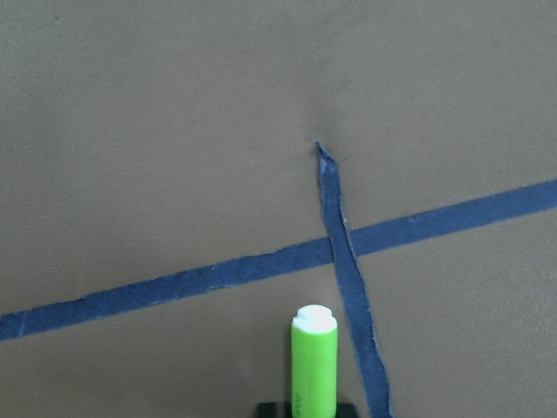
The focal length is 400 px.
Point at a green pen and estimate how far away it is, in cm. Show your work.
Location: (314, 324)
Edge pixels: (292, 361), (336, 361)
Apparent size = 336 − 292 = 44 px
Physical size ≈ 1.5 cm
Depth = focal length × physical size ÷ apparent size = 400 × 1.5 ÷ 44 = 13.6 cm
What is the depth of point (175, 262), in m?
0.152
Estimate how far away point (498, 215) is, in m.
0.148
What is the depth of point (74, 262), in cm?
15.3
